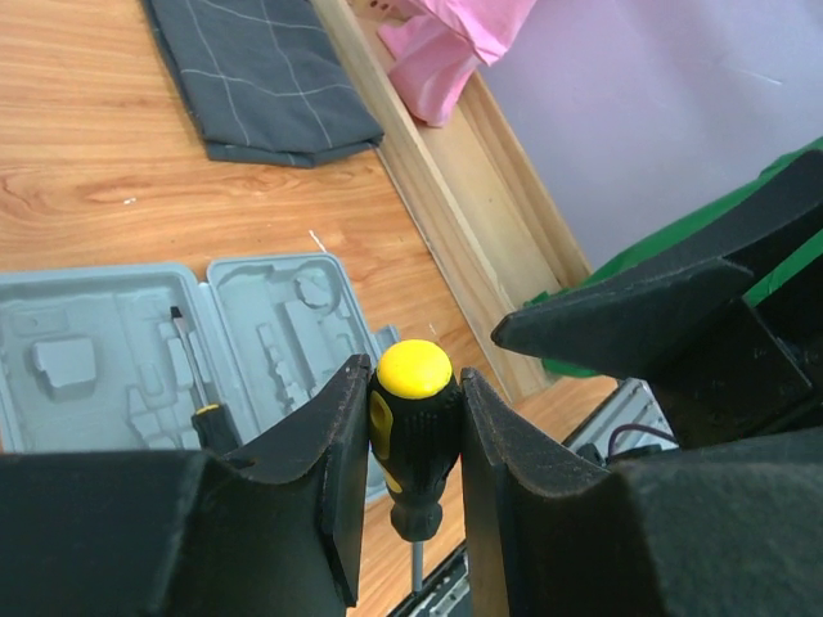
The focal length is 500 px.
1. Drag the tool case @ (95, 375) horizontally toward the nearest side edge of the frame. Which of its sides is at the front, right or left?
left
2. If a grasp were aimed at the exact centre of this view, on which side of the gripper would the tool case @ (95, 375) be, right or left?
left
